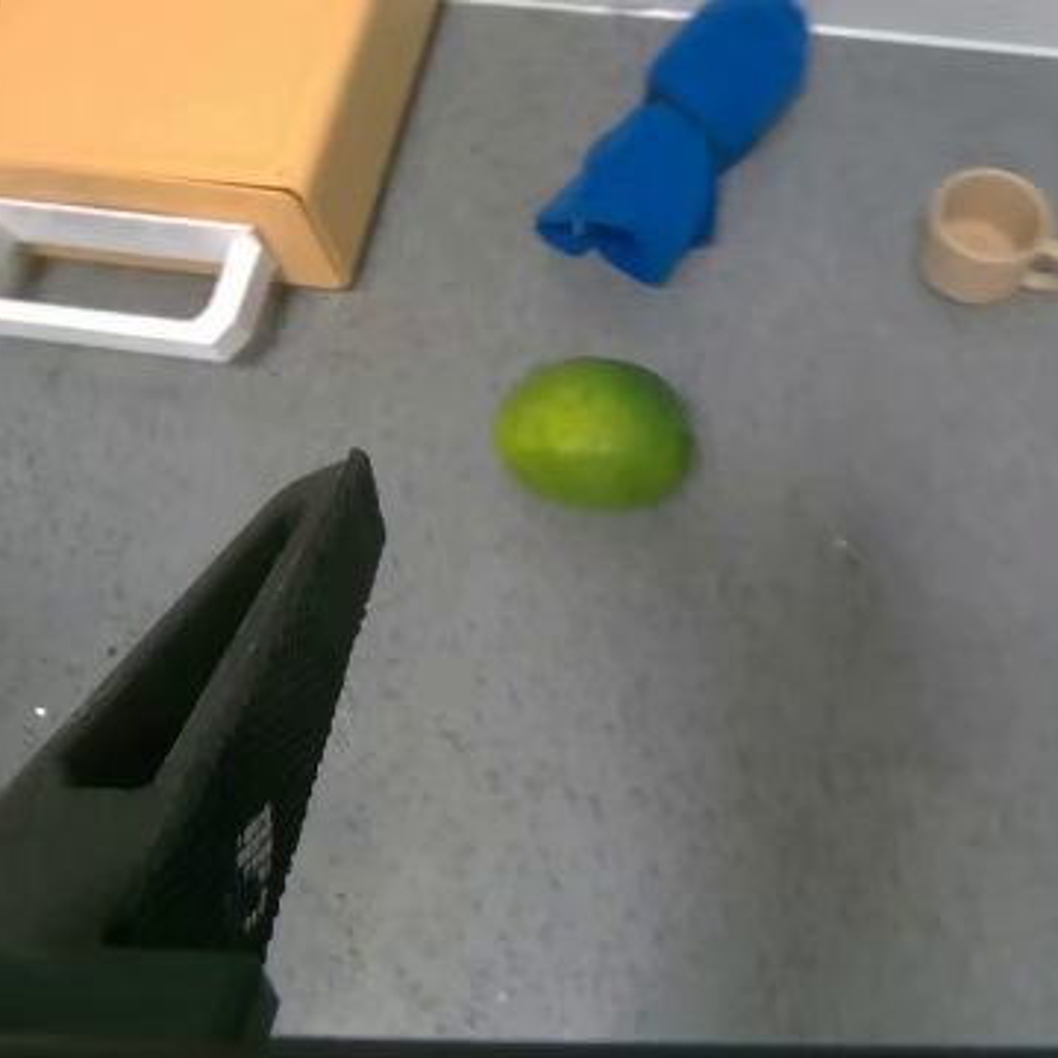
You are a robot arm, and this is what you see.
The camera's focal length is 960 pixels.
To move the green fruit located at (589, 424) onto the spot where the handle located at (7, 221) is, which way and how far in camera left/right, up/down and forward/back? Measure in millimetres. No need to be exact.
left: 280 mm / up: 104 mm / forward: 61 mm

Does the green fruit located at (589, 424) measure less than 36 mm in width? Reply YES or NO.
NO

